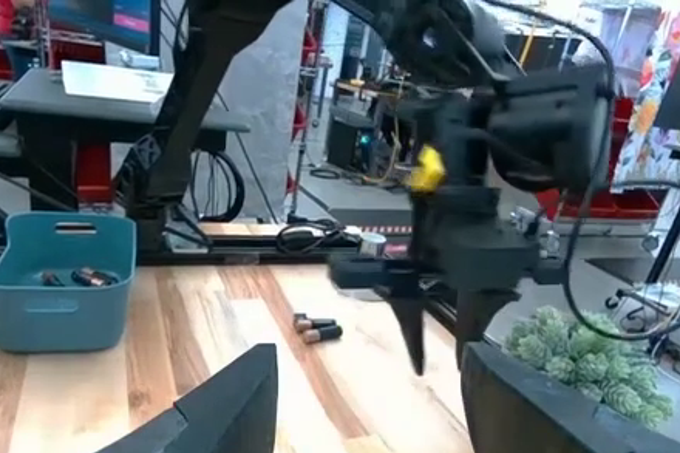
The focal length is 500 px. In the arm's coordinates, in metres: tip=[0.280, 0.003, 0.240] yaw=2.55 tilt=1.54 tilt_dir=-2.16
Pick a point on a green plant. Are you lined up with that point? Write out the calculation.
Green plant: at (598, 364)
Going straight down, the gripper lands: below the picture
Error right in the picture ~ 0.223 m
Error up in the picture ~ 0.240 m
Picture right, in the arm's axes = (cos(yaw), sin(yaw)) = (cos(2.55), sin(2.55)) = (-0.830, 0.558)
Picture up, in the arm's axes = (-sin(yaw), cos(yaw)) = (-0.558, -0.830)
Move = error right * picture right + error up * picture up = 0.223 * (-0.830, 0.558) + 0.240 * (-0.558, -0.830) = (-0.319, -0.075) m
Target = tip + move = (0.280, 0.003) + (-0.319, -0.075) = (-0.039, -0.072) m
Distance to move = sqrt((-0.319)**2 + (-0.075)**2) = 0.328 m
Lined up (within 0.02 m)? 0.328 >= 0.02, so no
